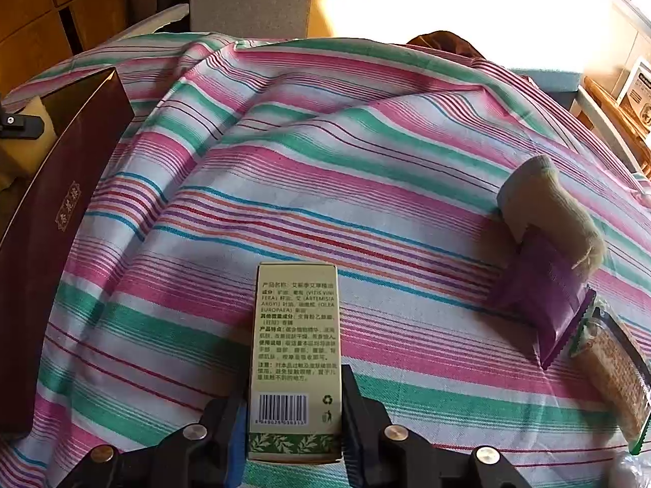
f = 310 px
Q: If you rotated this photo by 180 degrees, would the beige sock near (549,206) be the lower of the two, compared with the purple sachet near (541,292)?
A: yes
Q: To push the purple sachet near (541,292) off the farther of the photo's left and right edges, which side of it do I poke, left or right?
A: right
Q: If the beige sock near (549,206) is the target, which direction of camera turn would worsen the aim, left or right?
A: left
